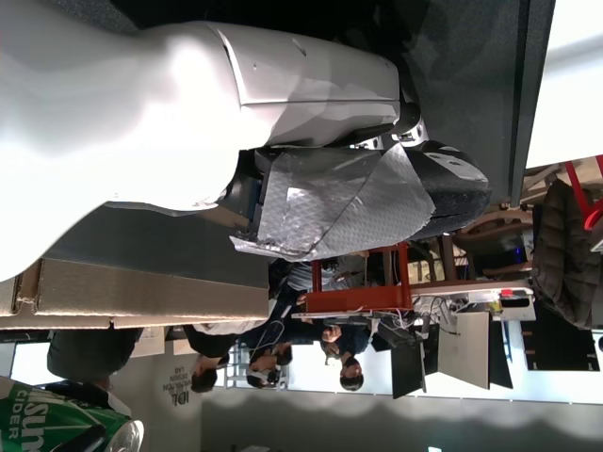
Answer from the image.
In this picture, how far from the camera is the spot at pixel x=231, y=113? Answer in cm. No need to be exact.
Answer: Somewhere near 12 cm.
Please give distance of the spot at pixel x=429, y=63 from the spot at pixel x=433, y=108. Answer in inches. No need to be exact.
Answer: Around 2 in, point to point.
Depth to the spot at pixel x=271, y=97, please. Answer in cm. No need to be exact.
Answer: Looks like 13 cm.
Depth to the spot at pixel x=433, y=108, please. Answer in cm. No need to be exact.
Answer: About 28 cm from the camera.
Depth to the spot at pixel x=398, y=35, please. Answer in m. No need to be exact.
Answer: Its depth is about 0.21 m.
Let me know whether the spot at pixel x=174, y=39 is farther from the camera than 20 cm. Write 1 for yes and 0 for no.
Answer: 0
